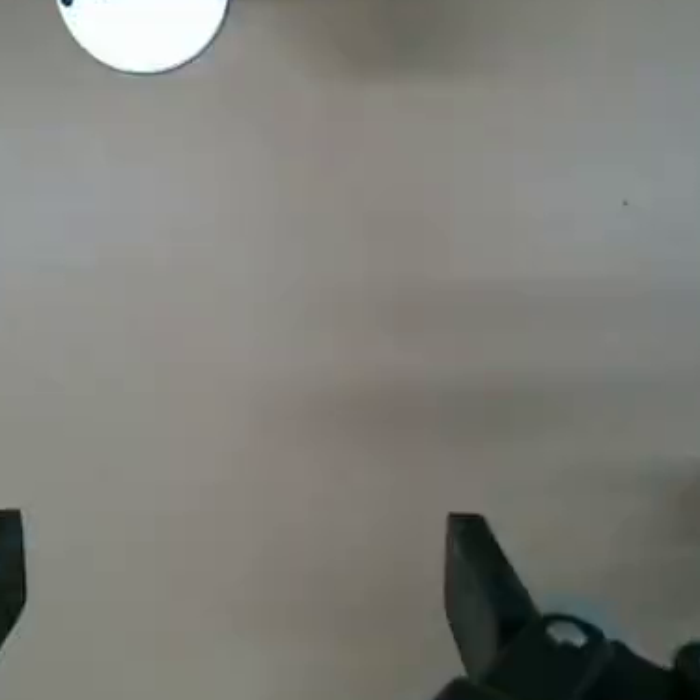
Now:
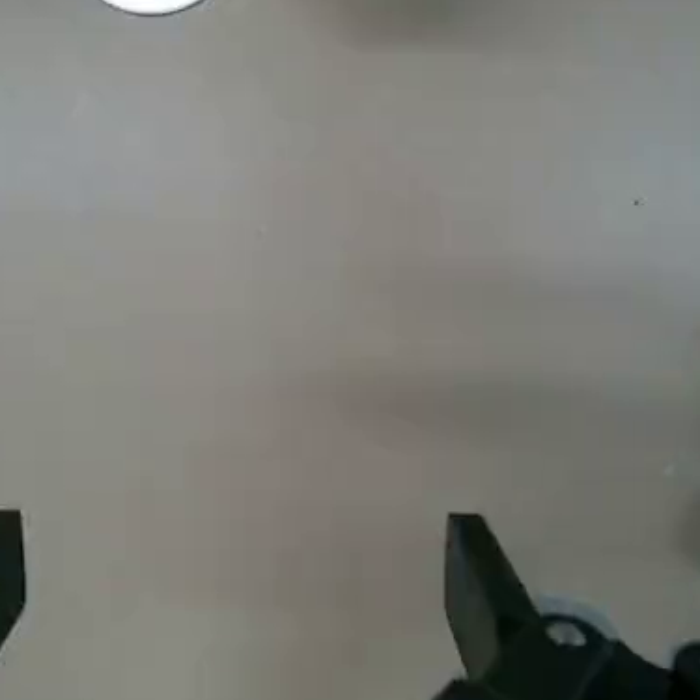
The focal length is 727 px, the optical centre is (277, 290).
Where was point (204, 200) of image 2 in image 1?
[219, 243]
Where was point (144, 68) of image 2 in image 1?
[150, 123]
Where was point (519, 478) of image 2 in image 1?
[548, 481]
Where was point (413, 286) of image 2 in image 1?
[426, 306]
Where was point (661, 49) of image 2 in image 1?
[632, 62]
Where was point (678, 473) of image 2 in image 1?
[699, 459]
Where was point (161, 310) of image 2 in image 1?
[187, 353]
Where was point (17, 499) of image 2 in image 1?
[60, 554]
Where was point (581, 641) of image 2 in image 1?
on the gripper
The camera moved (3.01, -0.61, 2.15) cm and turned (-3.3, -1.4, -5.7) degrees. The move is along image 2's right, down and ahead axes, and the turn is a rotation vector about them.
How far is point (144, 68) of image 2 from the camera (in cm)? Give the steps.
Match in image 1: (150, 123)
Lens distortion: small
Without the rotation = (150, 123) rotated by (3.3, 1.4, 5.7) degrees = (186, 68)
Parallax in x = 186 - 144 = 42 px
Pixels from centre = 186 - 277 = -91 px
Depth = (focal length · move right - pixels from centre · move ahead) / parallax = (727 · 3.01 - (-91) · 2.15) / 42 = (2188.27 - (-195.65)) / 42 = 2383.92 / 42 = 56.8 cm
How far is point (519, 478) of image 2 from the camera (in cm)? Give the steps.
Match in image 1: (548, 481)
Lens distortion: small
Without the rotation = (548, 481) rotated by (3.3, 1.4, 5.7) degrees = (546, 465)
Parallax in x = 546 - 519 = 27 px
Pixels from centre = 546 - 277 = 269 px
Depth = (focal length · move right - pixels from centre · move ahead) / parallax = (727 · 3.01 - 269 · 2.15) / 27 = (2188.27 - 578.35) / 27 = 1609.92 / 27 = 59.6 cm
